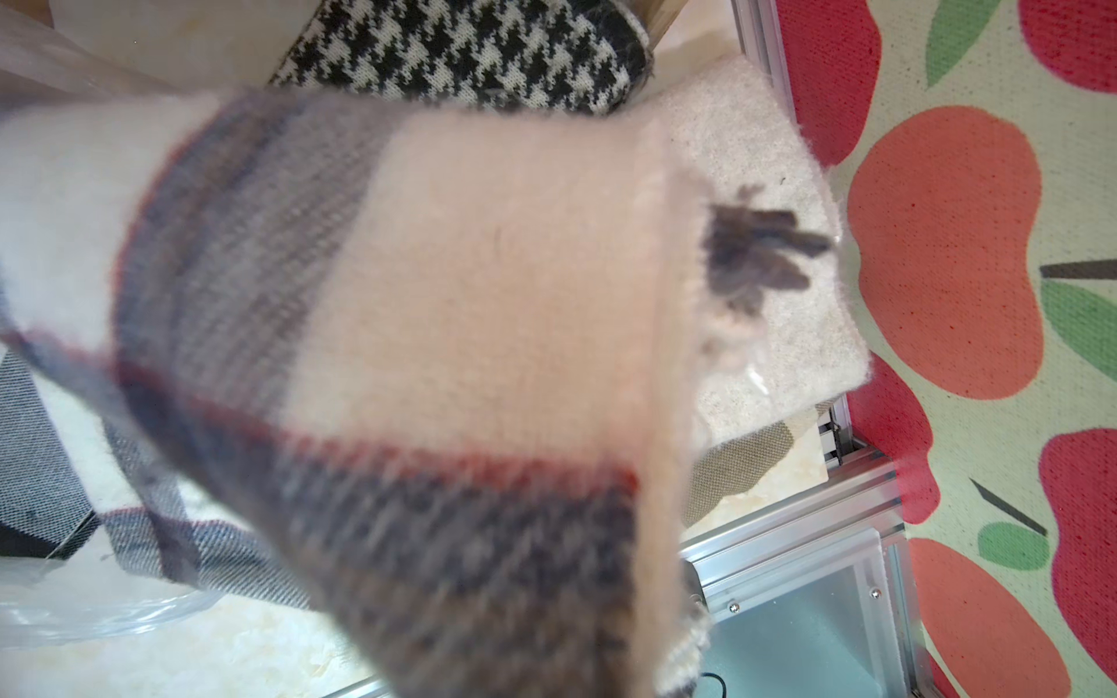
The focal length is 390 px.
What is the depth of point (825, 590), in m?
0.399
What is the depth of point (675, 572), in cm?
6.7
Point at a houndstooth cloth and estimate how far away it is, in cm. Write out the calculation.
Location: (537, 54)
Edges: (285, 57), (650, 57)
Size in the image = 650 - 285 = 365 px
True size ~ 21.8 cm
Distance = focal length * true size / size in the image = 390 * 21.8 / 365 = 23.3 cm
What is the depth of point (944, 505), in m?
0.337
